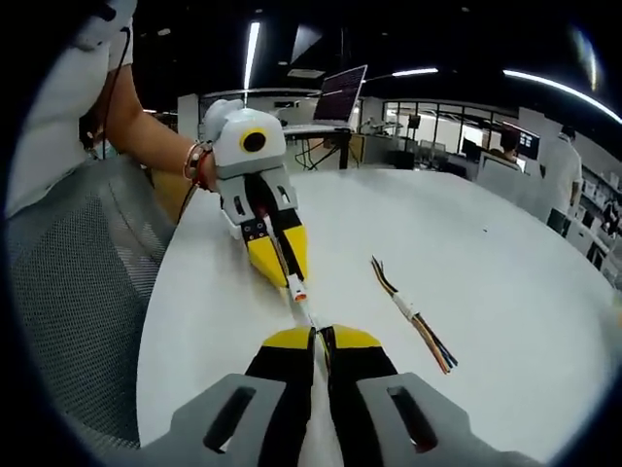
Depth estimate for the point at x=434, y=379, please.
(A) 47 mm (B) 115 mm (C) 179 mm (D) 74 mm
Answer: B
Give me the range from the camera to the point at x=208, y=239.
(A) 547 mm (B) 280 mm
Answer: B
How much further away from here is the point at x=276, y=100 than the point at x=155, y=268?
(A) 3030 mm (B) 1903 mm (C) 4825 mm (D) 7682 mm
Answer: C
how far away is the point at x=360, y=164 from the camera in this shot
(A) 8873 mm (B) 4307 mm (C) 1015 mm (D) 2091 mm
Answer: B
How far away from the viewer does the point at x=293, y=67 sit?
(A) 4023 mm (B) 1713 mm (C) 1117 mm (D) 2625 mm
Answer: A
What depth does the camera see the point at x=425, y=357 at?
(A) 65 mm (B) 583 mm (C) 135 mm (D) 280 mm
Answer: C
